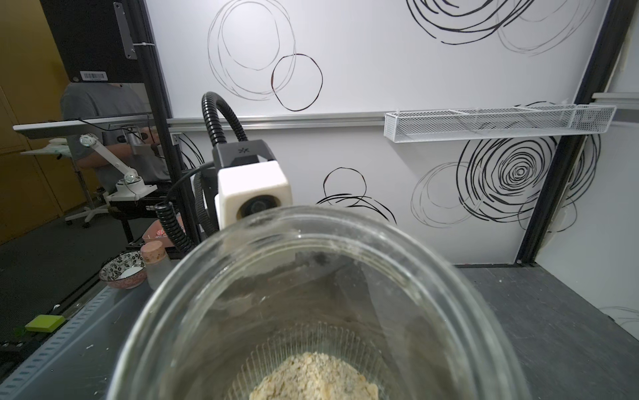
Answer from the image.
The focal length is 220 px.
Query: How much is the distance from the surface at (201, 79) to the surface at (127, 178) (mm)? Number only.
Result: 879
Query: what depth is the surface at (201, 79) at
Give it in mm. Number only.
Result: 541
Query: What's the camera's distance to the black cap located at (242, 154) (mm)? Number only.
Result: 112
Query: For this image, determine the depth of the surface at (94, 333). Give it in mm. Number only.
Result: 486
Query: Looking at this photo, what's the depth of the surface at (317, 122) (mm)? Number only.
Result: 557
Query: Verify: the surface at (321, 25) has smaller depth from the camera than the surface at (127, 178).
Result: yes
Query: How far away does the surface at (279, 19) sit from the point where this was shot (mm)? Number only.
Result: 494
